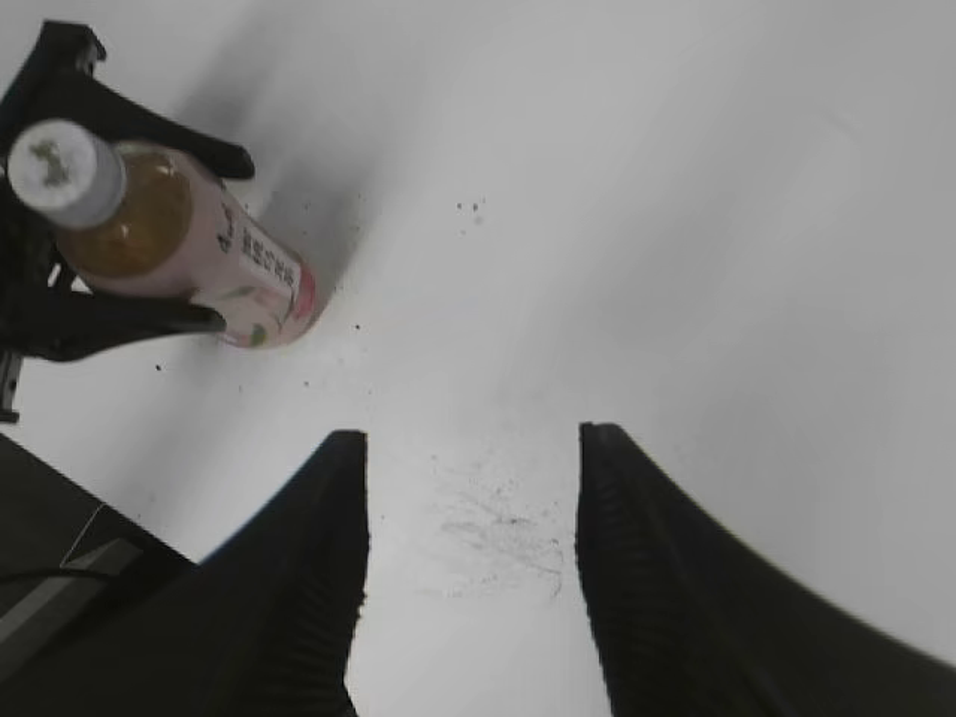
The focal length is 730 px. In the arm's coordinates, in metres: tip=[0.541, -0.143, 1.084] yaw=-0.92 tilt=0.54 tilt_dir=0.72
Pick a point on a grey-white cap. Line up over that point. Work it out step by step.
Grey-white cap: pixel (64, 172)
Where the gripper would land: (488, 435)
Error right in the picture ~ -0.130 m
Error up in the picture ~ 0.089 m
Picture right, in the arm's axes = (cos(yaw), sin(yaw)) = (cos(-0.92), sin(-0.92)) = (0.606, -0.796)
Picture up, in the arm's axes = (-sin(yaw), cos(yaw)) = (0.796, 0.606)
Move = error right * picture right + error up * picture up = -0.130 * (0.606, -0.796) + 0.089 * (0.796, 0.606) = (-0.008, 0.157) m
Target = tip + move = (0.541, -0.143) + (-0.008, 0.157) = (0.533, 0.014) m
Length of the move = sqrt((-0.008)**2 + 0.157**2) = 0.157 m
Lined up before moving (within 0.02 m)? 0.157 >= 0.02, so no
